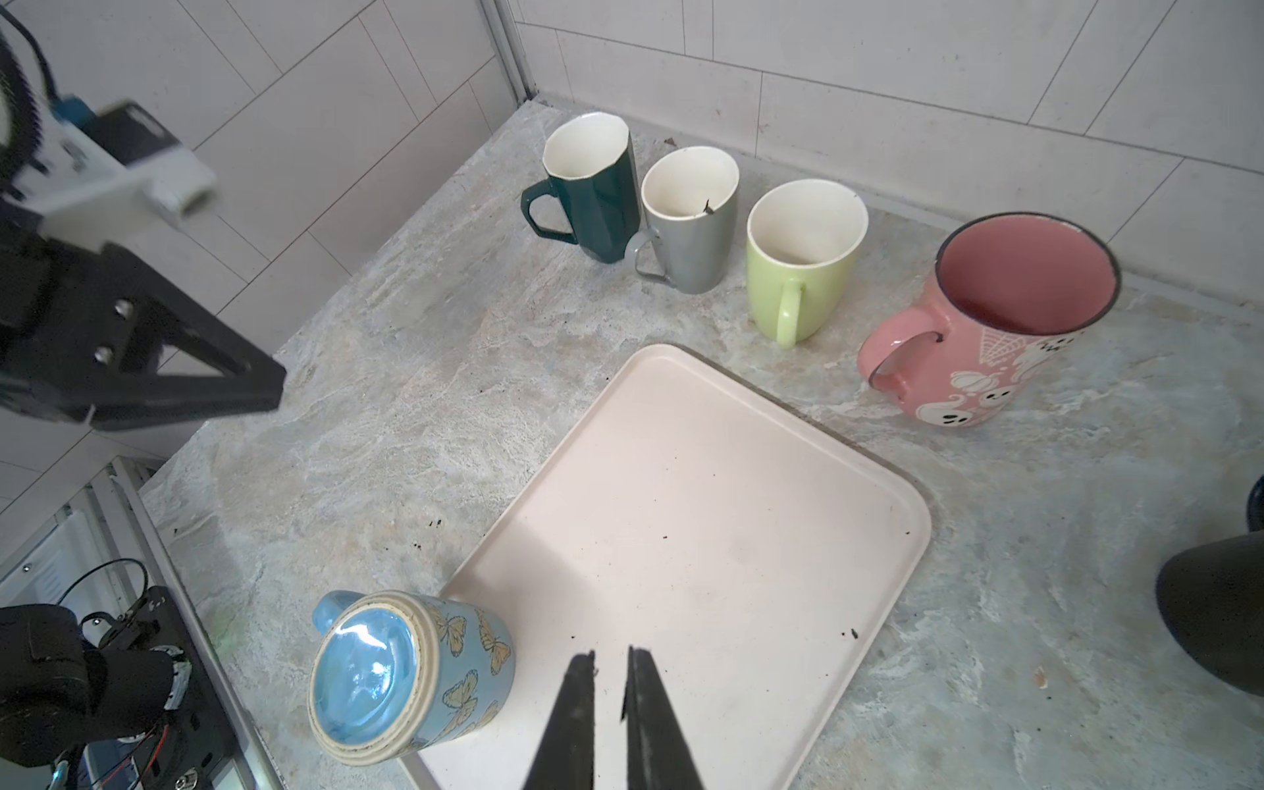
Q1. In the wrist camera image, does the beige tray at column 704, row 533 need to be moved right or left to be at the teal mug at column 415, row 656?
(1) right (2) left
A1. 2

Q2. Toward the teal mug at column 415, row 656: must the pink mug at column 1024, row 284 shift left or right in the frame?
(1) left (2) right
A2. 1

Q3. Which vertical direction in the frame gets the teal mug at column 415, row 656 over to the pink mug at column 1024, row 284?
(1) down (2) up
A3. 2

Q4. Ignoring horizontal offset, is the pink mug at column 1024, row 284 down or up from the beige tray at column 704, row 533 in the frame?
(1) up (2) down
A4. 1

